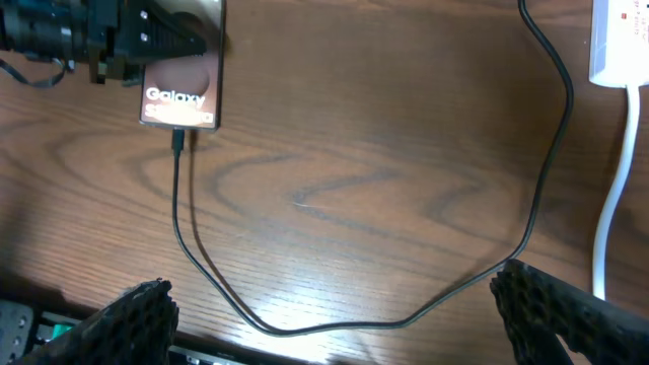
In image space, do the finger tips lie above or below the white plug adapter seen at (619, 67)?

below

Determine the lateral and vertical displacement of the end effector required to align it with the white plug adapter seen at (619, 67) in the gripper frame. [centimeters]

right 27.5 cm / up 4.1 cm

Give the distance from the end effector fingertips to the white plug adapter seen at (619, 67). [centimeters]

37.5 cm

